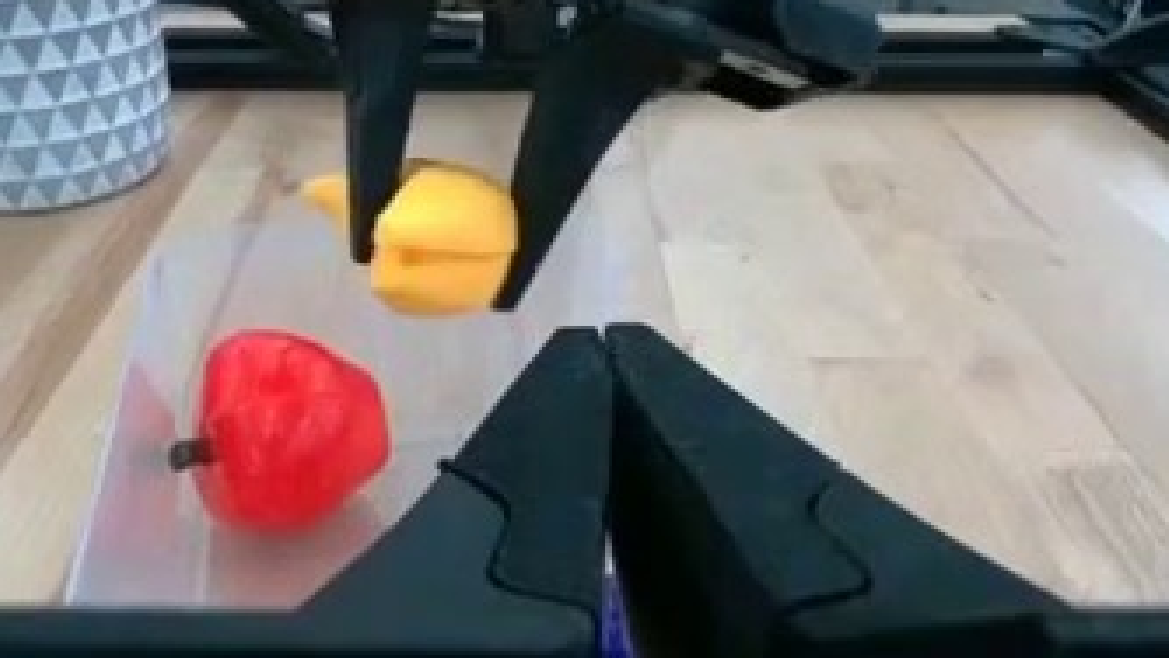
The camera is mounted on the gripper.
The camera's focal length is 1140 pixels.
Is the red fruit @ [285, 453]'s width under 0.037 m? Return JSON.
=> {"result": false}
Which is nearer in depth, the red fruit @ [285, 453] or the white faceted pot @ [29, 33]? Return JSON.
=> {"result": "red fruit"}
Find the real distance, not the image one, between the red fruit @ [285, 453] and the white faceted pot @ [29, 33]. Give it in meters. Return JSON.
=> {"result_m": 0.296}
